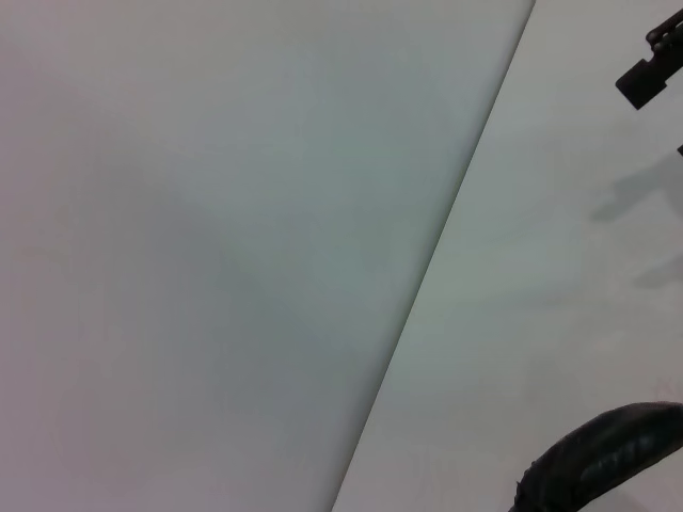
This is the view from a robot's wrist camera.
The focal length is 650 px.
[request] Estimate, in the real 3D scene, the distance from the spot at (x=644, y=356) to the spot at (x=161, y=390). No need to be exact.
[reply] Around 256 mm.
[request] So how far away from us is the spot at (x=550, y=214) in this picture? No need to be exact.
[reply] That's 455 mm.
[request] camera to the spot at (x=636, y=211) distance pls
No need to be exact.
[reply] Roughly 419 mm.
